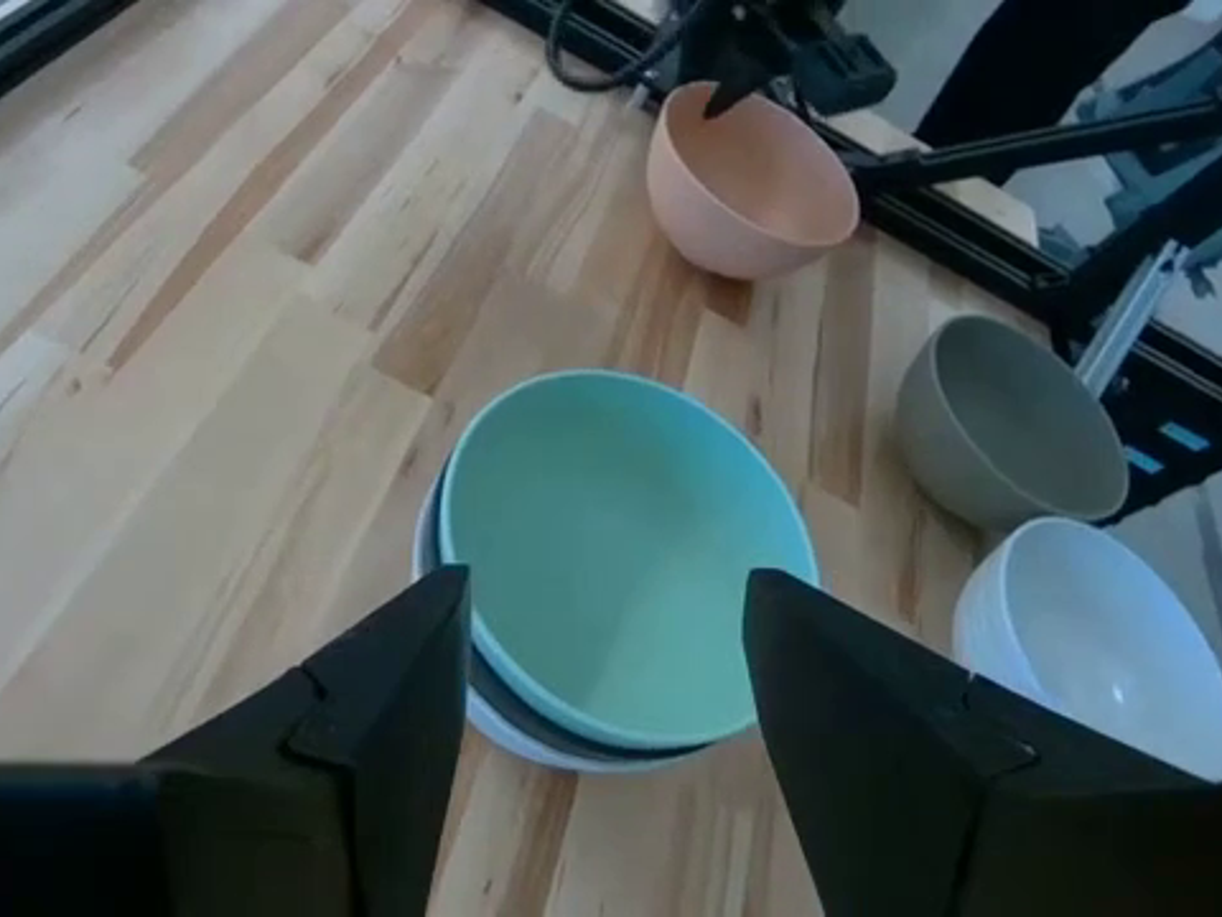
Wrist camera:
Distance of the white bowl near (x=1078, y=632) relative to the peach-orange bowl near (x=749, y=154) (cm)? Roughly 38.5 centimeters.
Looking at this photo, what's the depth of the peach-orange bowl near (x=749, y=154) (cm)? Roughly 60.1 centimeters.
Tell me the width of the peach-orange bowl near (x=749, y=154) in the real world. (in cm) Roughly 15.2 centimeters.
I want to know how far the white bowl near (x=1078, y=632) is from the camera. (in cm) Roughly 48.6 centimeters.
